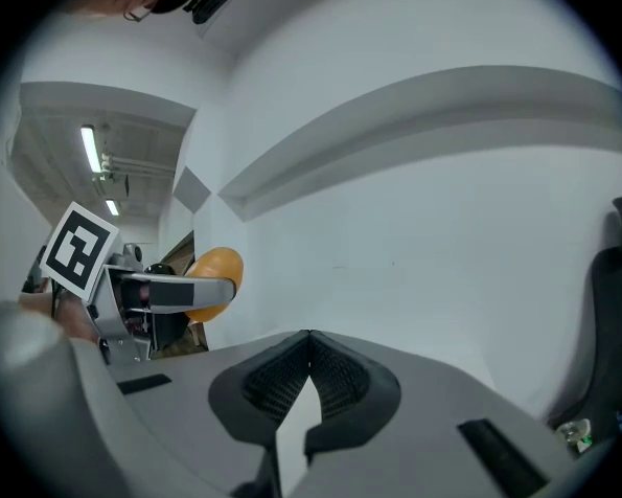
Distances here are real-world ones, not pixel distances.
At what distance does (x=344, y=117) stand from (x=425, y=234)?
41.9cm

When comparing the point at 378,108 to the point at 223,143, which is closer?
the point at 378,108

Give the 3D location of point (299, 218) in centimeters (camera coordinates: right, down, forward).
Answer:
(-4.7, -12.6, 63.7)

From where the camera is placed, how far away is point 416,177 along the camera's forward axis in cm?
38.3

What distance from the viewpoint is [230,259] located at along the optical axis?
16.2cm

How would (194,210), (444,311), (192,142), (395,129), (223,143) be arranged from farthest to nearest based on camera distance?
(194,210)
(223,143)
(192,142)
(395,129)
(444,311)

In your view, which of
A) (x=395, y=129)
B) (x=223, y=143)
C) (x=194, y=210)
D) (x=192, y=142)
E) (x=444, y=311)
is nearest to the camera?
(x=444, y=311)

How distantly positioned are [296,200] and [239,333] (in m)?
0.778

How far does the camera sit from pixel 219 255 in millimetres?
159

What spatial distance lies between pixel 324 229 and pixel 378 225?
194 millimetres

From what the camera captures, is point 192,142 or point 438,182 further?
point 192,142

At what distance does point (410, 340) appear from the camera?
387 millimetres

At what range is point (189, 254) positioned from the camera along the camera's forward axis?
70.24 inches

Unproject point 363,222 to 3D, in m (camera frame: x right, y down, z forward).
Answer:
(0.166, -0.085, 0.484)

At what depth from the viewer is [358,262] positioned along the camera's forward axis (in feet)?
1.625

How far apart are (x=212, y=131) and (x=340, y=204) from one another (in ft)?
3.096

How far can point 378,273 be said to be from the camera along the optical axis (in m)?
0.454

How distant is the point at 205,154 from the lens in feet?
2.418

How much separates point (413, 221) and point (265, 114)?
27.68 inches

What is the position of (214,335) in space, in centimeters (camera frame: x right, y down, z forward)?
(-59.6, 53.0, 82.0)

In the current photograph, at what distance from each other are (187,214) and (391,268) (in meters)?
1.847

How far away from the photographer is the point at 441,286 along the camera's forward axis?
34.8 centimetres

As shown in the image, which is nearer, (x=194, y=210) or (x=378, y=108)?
(x=378, y=108)
